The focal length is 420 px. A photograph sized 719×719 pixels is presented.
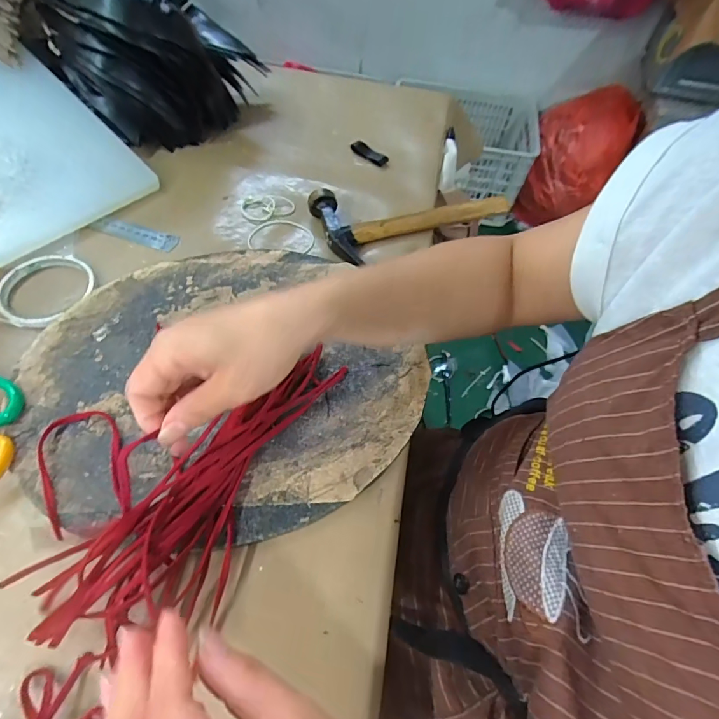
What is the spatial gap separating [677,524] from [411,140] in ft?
1.693

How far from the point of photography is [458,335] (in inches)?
14.20

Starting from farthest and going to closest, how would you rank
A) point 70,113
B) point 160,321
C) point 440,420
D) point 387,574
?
point 440,420, point 70,113, point 160,321, point 387,574

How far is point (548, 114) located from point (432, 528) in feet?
4.398

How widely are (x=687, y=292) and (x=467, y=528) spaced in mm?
224

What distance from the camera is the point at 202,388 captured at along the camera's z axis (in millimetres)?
251

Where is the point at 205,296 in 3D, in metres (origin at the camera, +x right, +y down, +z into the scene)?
(-0.152, -0.062, 0.410)

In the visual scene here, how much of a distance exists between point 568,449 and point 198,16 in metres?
0.628

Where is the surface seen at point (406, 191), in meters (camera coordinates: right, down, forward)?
(0.063, -0.226, 0.558)

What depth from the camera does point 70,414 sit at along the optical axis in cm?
33.8

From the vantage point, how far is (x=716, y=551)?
0.183 metres

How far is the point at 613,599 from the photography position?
0.712ft

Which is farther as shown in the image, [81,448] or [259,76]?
[259,76]

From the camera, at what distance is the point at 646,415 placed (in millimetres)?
208

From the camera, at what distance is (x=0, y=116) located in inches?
17.01

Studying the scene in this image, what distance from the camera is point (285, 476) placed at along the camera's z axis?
0.325 m

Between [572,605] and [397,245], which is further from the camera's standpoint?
[397,245]

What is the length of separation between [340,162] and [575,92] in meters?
1.226

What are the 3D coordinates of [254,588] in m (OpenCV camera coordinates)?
(-0.075, 0.164, 0.298)

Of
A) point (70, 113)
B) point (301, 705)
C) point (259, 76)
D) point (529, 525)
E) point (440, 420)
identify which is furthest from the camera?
point (440, 420)

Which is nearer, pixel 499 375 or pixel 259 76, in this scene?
pixel 259 76

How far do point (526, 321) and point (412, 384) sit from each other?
11.3cm

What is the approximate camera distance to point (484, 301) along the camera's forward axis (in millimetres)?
352
